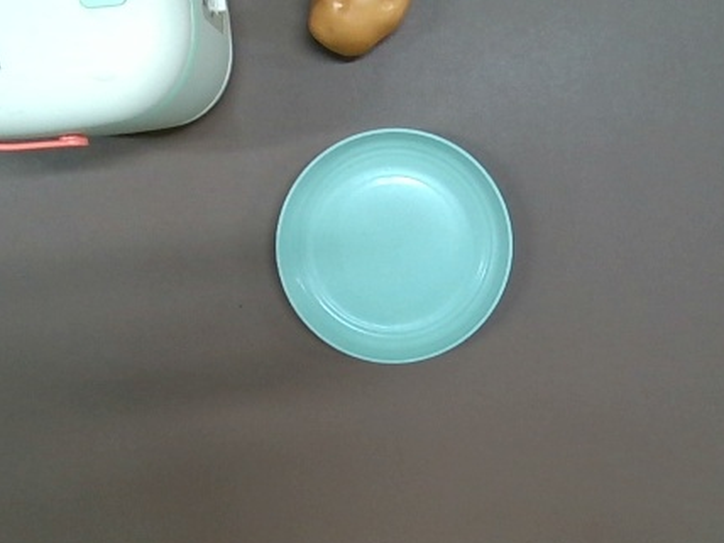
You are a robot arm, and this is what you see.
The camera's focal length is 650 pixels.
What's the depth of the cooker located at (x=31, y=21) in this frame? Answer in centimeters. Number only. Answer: 35.3
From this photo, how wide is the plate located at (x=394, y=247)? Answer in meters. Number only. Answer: 0.199
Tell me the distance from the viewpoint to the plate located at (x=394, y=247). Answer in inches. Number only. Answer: 22.1
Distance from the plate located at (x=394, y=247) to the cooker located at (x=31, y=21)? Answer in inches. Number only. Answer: 12.1
